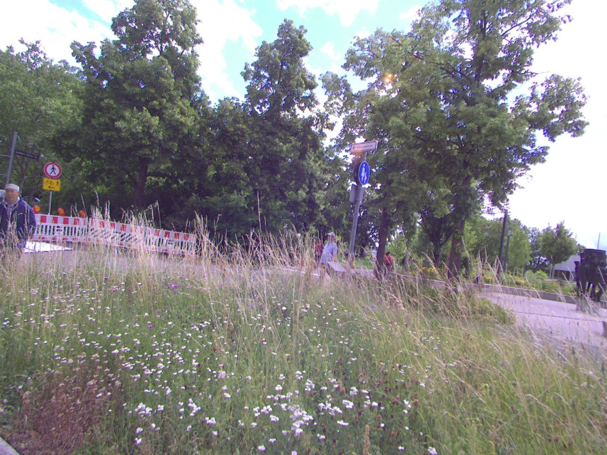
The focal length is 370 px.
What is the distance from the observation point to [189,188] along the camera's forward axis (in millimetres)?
20351

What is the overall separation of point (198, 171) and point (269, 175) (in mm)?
3413

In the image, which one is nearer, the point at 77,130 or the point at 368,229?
the point at 77,130

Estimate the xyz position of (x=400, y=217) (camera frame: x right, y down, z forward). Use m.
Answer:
(4.35, -0.43, 16.76)

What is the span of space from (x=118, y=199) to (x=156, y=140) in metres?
4.57

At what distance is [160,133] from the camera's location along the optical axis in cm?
1529

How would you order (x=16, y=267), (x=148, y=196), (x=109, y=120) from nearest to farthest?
(x=16, y=267), (x=109, y=120), (x=148, y=196)

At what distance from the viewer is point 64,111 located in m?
18.6

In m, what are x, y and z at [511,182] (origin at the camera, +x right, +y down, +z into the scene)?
(7.18, -1.48, 12.98)

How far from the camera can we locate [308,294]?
17.1ft

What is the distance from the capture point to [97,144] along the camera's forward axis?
1606 centimetres

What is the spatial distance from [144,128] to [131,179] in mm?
4434

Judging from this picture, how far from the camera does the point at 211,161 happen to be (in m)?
18.0

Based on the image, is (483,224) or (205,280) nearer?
(205,280)

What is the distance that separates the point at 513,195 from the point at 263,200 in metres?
12.1

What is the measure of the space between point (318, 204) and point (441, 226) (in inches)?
458

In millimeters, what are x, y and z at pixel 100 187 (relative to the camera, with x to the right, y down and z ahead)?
(-11920, -2230, 22025)

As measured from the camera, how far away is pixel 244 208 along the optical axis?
58.9 ft

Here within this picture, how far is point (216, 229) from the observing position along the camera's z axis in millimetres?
17879

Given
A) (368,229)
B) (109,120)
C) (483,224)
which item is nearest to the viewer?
(109,120)

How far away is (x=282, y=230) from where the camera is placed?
20.6 metres

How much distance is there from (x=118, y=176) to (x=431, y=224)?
21.0 metres

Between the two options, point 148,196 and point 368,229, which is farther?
point 368,229
